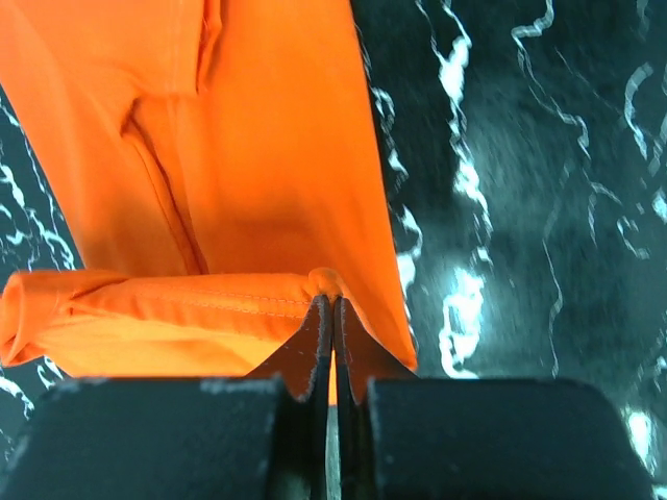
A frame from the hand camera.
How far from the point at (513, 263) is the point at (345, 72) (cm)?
13.8
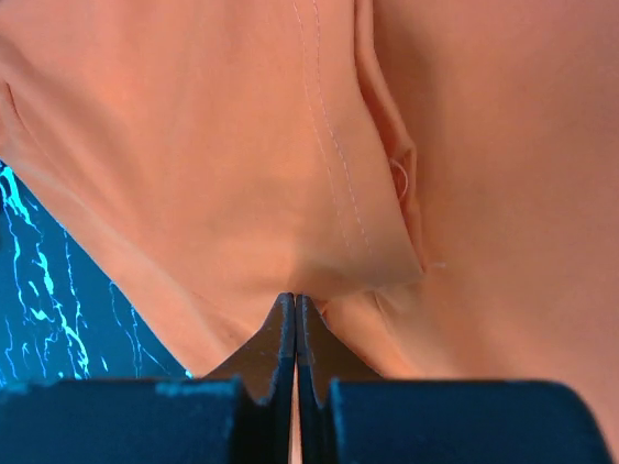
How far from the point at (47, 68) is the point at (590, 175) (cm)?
21.1
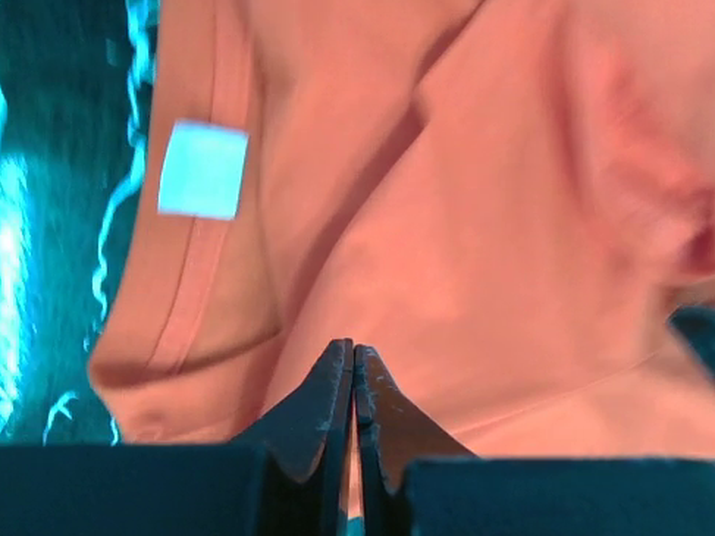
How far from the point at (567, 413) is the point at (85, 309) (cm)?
19.3
